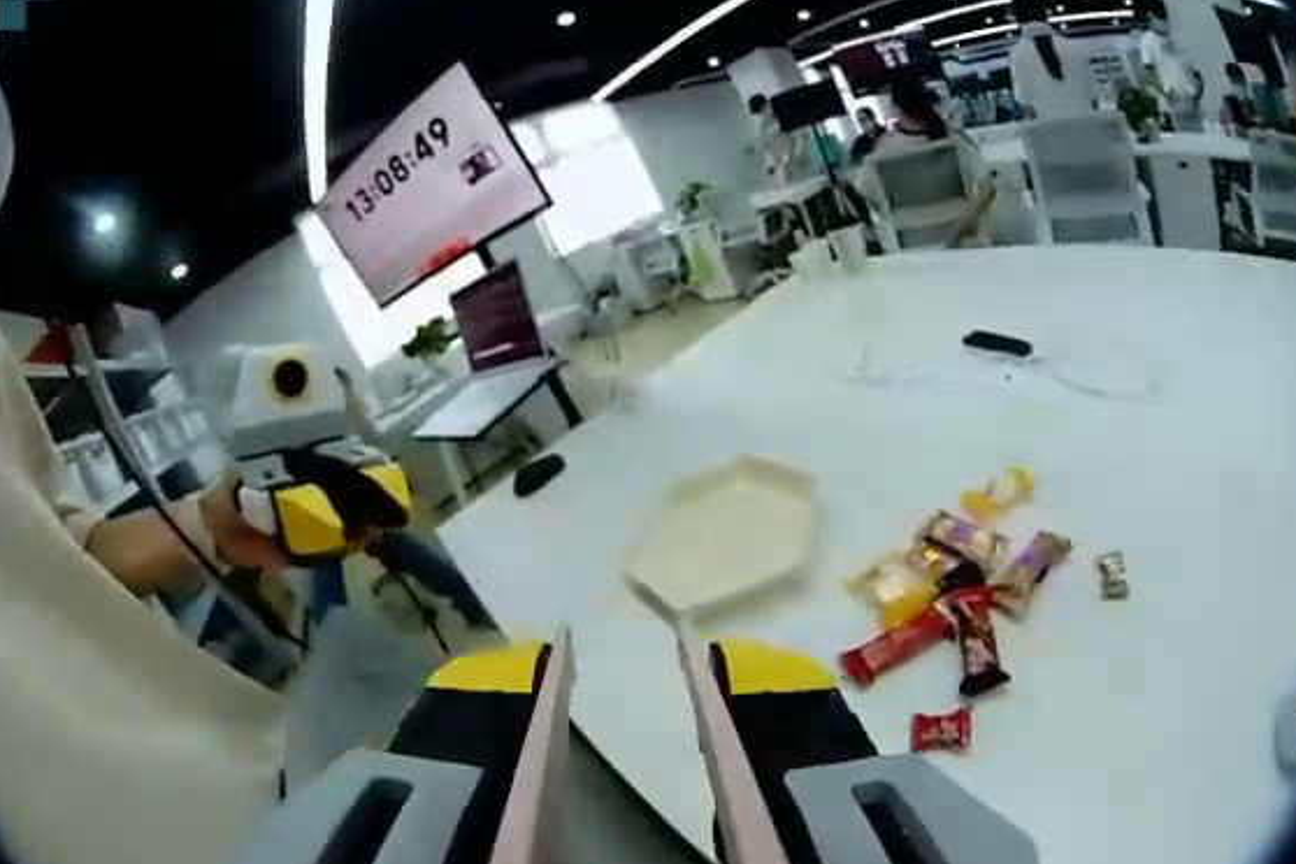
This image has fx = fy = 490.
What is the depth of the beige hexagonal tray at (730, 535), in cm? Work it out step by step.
Actual size ≈ 20.9 cm
Opposite edges: (626, 573), (814, 499)
Size in the image = √((814 - 626)² + (573 - 499)²) = 202 px
Distance = focal length · actual size / size in the image = 490 · 20.9 / 202 = 50.7 cm
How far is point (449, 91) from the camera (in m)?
0.72
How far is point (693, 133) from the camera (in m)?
5.45
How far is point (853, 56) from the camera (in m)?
2.02
